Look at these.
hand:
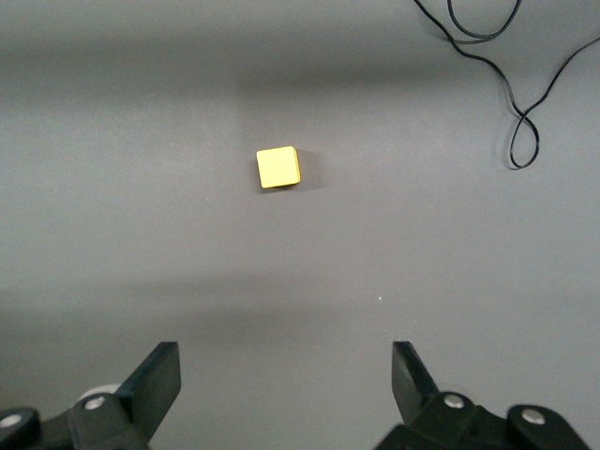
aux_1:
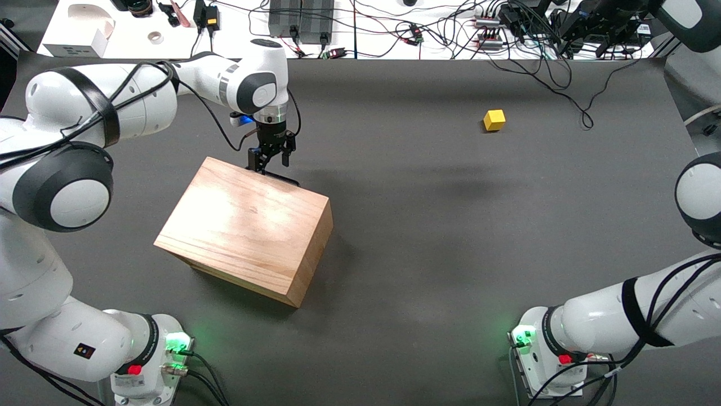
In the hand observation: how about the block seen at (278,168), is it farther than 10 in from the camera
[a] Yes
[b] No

a

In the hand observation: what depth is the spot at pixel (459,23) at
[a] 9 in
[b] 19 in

b

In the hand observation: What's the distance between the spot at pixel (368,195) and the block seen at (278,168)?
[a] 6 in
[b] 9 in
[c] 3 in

a

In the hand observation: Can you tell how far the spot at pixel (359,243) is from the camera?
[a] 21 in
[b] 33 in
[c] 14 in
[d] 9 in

a

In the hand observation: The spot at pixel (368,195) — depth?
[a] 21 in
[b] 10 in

a

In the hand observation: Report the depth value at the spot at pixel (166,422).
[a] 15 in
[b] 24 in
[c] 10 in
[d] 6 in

b

